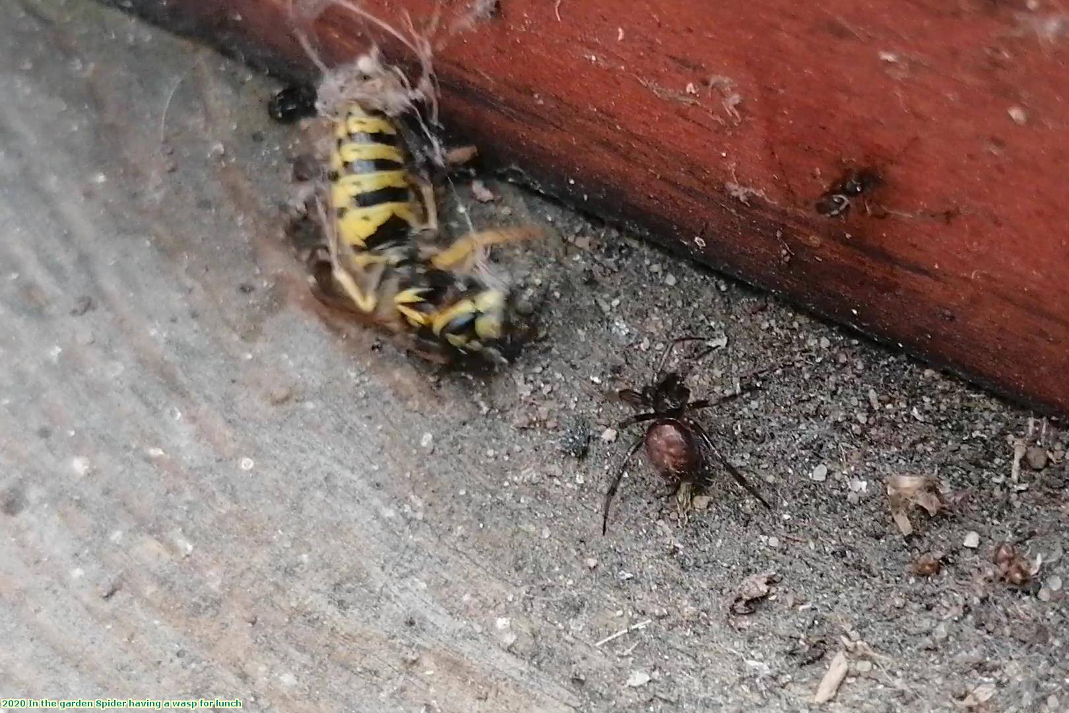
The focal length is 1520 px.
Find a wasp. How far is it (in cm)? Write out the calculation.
Pixel: (396, 217)
Edges: (305, 45), (458, 352)
Apparent size = sqrt((458 - 305)**2 + (352 - 45)**2) = 343 px
Real size ~ 1.6 cm
Distance = focal length * real size / apparent size = 1520 * 1.6 / 343 = 7.1 cm
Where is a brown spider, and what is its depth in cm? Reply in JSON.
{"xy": [674, 430], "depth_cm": 6.9}
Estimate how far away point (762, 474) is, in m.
0.070
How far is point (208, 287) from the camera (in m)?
0.074
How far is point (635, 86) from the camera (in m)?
0.066
